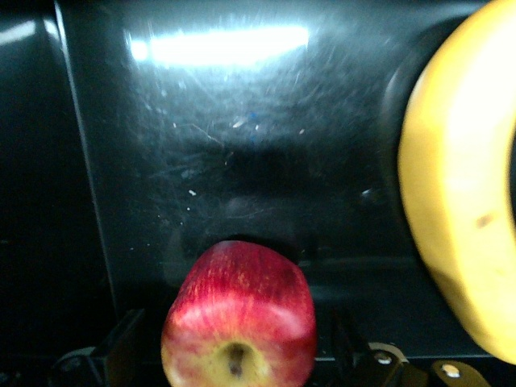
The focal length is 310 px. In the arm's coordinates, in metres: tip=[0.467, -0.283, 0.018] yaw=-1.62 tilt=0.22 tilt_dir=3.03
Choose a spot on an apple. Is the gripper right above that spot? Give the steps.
Apple: at (239, 318)
Where the gripper would land: (240, 315)
Error right in the image ≈ 0.004 m
Error up in the image ≈ 0.028 m
Image right, in the arm's axes = (cos(yaw), sin(yaw)) = (cos(-1.62), sin(-1.62)) = (-0.049, -0.999)
Image up, in the arm's axes = (-sin(yaw), cos(yaw)) = (0.999, -0.049)
Move = error right × image right + error up × image up = 0.004 × (-0.049, -0.999) + 0.028 × (0.999, -0.049) = (0.028, -0.005) m
New position = tip + move = (0.467, -0.283) + (0.028, -0.005) = (0.495, -0.288) m
Distance to move = √(0.028² + (-0.005)²) = 0.028 m
Lined up (within 0.02 m)? 0.028 ≥ 0.02, so no
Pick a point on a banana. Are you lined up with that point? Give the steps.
Banana: at (459, 202)
Where the gripper would land: (240, 315)
Error right in the image ≈ 0.097 m
Error up in the image ≈ 0.064 m
Image right, in the arm's axes = (cos(yaw), sin(yaw)) = (cos(-1.62), sin(-1.62)) = (-0.049, -0.999)
Image up, in the arm's axes = (-sin(yaw), cos(yaw)) = (0.999, -0.049)
Move = error right × image right + error up × image up = 0.097 × (-0.049, -0.999) + 0.064 × (0.999, -0.049) = (0.059, -0.100) m
New position = tip + move = (0.467, -0.283) + (0.059, -0.100) = (0.526, -0.383) m
Distance to move = √(0.059² + (-0.100)²) = 0.116 m
Lined up (within 0.02 m)? 0.116 ≥ 0.02, so no
